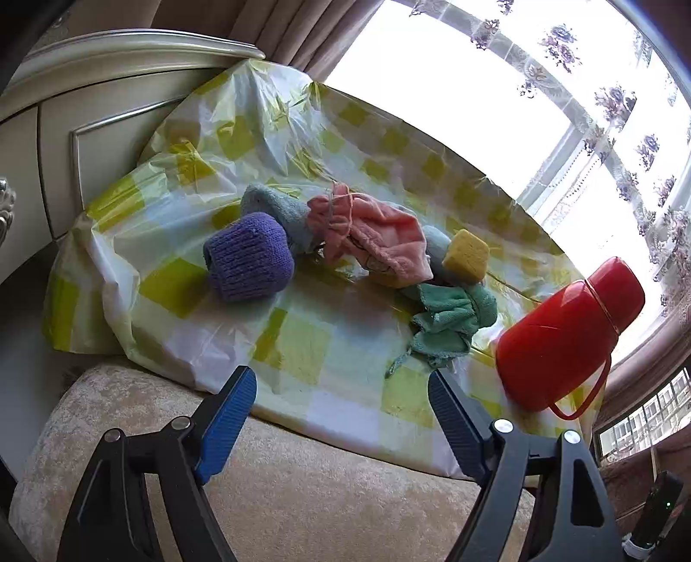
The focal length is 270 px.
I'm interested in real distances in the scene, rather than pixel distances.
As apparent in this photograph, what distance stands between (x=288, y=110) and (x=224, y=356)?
420mm

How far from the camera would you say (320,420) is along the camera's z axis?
174 millimetres

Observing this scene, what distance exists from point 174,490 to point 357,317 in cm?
22.6

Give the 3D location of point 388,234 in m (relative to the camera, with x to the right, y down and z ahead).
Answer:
(0.047, -0.063, 0.257)

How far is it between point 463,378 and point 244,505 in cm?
25.2

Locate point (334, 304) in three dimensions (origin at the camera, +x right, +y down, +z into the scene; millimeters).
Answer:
(-6, 6, 257)

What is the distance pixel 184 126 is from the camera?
0.716 ft

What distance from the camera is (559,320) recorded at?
0.237 meters

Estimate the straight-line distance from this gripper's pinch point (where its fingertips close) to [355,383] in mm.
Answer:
85

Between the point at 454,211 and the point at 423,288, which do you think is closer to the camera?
the point at 423,288

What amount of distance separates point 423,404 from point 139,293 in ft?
0.863

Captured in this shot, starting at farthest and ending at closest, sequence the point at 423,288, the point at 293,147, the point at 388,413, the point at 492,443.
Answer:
the point at 293,147
the point at 423,288
the point at 388,413
the point at 492,443

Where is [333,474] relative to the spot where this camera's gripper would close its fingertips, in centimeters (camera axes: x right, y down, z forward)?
(-0.4, 7.1, 0.4)

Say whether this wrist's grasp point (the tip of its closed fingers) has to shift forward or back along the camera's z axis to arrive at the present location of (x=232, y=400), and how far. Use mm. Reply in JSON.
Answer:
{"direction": "back", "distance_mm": 45}

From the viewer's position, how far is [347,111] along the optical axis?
495 mm

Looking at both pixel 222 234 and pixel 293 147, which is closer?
pixel 222 234

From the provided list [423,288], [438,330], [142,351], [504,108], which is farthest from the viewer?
[504,108]

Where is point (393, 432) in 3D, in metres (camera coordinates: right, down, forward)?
(0.042, 0.107, 0.190)

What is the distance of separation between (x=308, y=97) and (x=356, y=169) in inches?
8.04

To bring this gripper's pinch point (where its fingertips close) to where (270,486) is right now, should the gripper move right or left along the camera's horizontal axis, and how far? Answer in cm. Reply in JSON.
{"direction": "left", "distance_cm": 3.7}

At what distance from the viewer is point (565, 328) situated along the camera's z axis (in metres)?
0.228

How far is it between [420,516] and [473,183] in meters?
0.661

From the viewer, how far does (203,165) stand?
0.783 feet

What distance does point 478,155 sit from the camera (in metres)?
0.601

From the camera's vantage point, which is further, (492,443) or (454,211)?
(454,211)

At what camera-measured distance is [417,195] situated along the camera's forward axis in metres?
0.550

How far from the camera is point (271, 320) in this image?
0.214 metres
